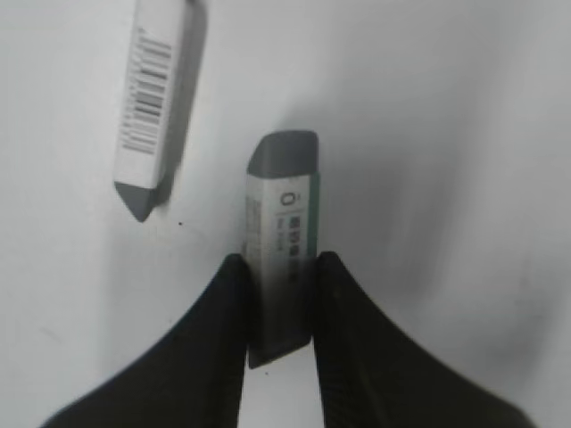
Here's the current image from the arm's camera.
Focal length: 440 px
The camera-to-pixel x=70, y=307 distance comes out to 13 centimeters.
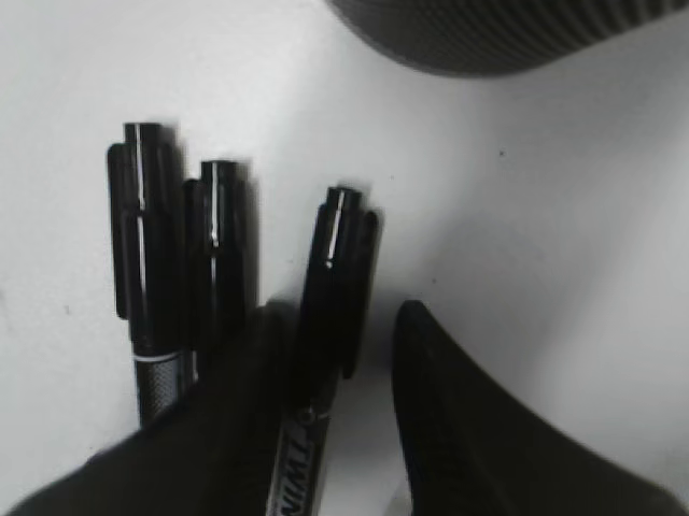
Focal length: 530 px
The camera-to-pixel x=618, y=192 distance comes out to 10 centimeters.
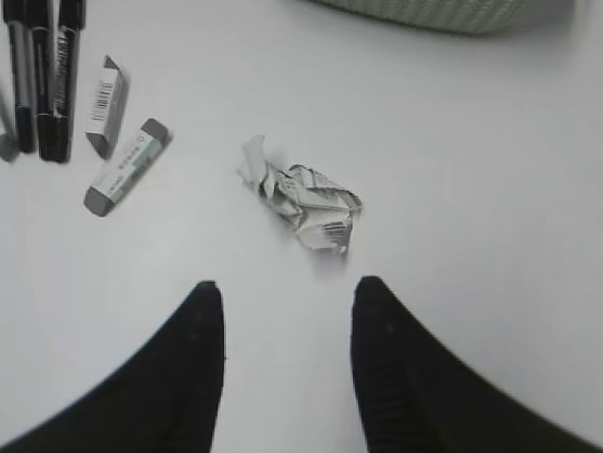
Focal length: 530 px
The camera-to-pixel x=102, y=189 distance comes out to 30 centimeters.
